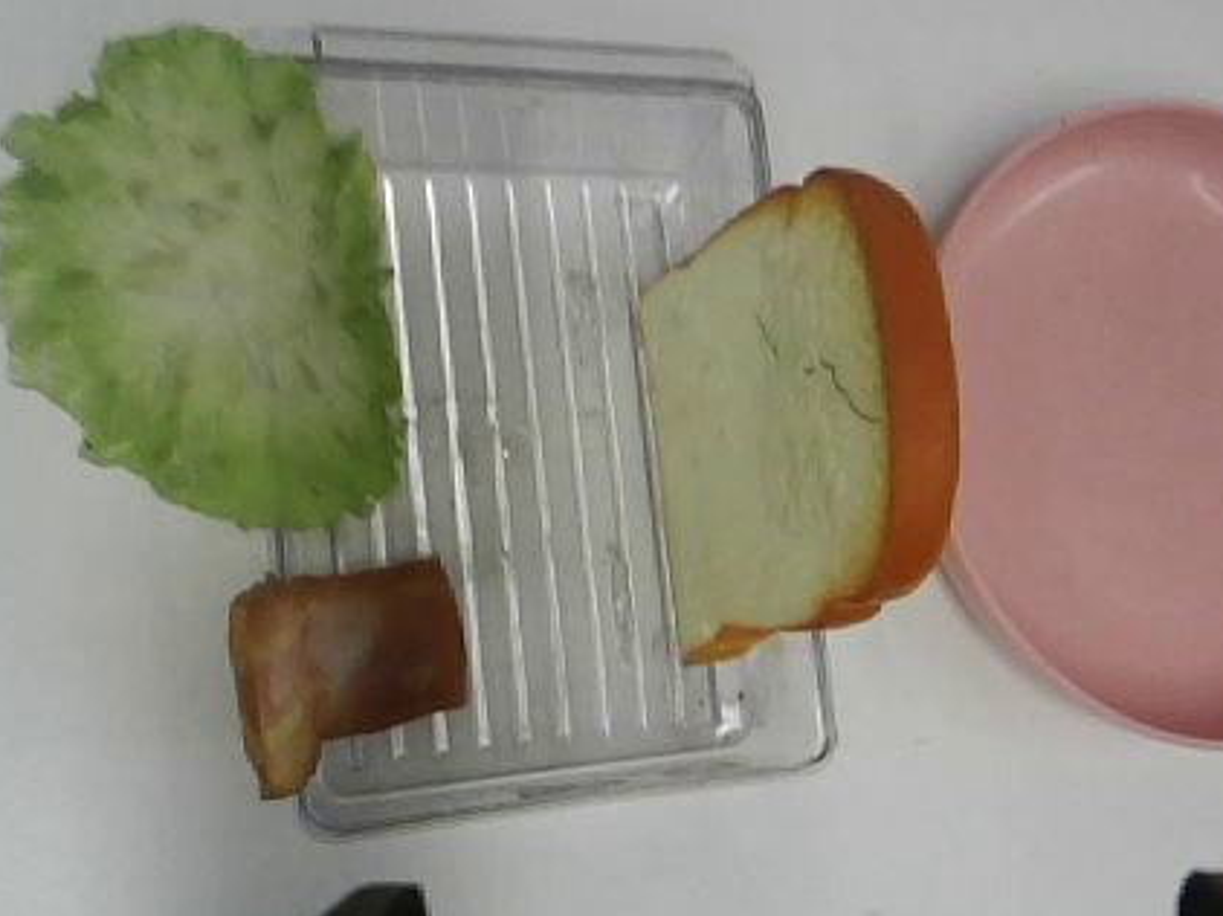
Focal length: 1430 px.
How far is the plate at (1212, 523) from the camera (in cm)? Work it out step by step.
Actual size ≈ 20.5 cm
Edges: (1203, 110), (1215, 744)
Size in pixels = √((1215 − 1203)² + (744 − 110)²) = 634 px
Distance = focal length × actual size ÷ size in pixels = 1430 × 20.5 ÷ 634 = 46.2 cm
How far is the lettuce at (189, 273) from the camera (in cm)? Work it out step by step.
Actual size ≈ 10.5 cm
Edges: (162, 32), (216, 513)
Size in pixels = √((216 − 162)² + (513 − 32)²) = 484 px
Distance = focal length × actual size ÷ size in pixels = 1430 × 10.5 ÷ 484 = 31.0 cm
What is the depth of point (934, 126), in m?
0.461
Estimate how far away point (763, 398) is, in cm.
34.1
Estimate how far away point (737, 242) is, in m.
0.349
